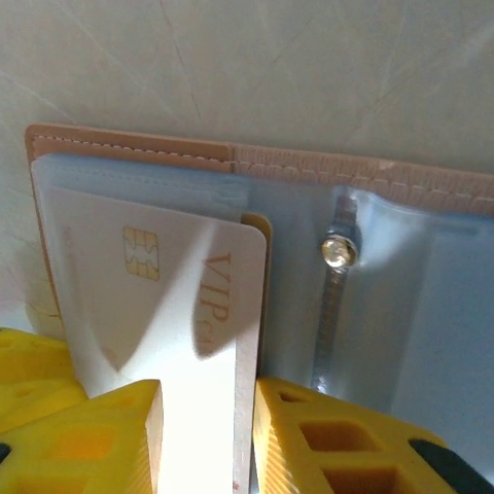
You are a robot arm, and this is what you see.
### Does dragging the card holder at x=415, y=333 rightward take it away from the middle of the image?
(a) no
(b) yes
b

### Would the pale credit card at x=159, y=287 be on the right or left hand side of a person looking over the camera's shoulder?
(a) right
(b) left
b

